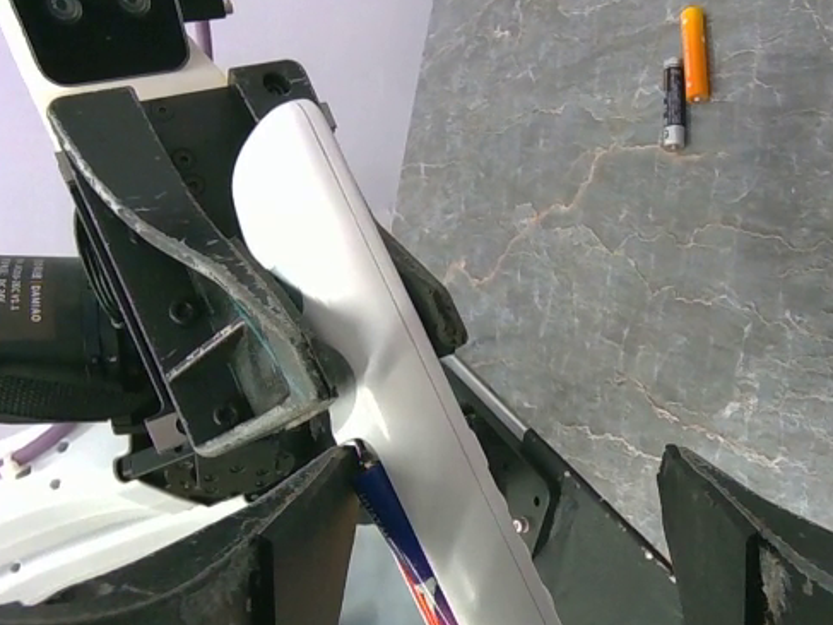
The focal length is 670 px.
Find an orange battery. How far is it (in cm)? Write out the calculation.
Position in the image: (695, 53)
Endpoints: (691, 5), (698, 99)
Size in pixels = √((698 − 691)² + (99 − 5)²) = 94 px
True size ≈ 4.4 cm
Distance from the camera = focal length × true size / size in pixels = 670 × 4.4 / 94 = 31.4 cm
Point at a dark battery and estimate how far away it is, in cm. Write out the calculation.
Position in the image: (673, 105)
Endpoints: (673, 59), (673, 149)
Size in pixels = 149 − 59 = 90 px
True size ≈ 4.3 cm
Distance from the camera = focal length × true size / size in pixels = 670 × 4.3 / 90 = 32.0 cm
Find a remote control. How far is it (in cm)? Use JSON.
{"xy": [402, 396], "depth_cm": 13.0}
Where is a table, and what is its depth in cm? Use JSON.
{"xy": [830, 276], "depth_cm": 25.9}
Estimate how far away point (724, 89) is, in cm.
30.1
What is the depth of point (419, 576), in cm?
14.0
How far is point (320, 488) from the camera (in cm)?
11.8
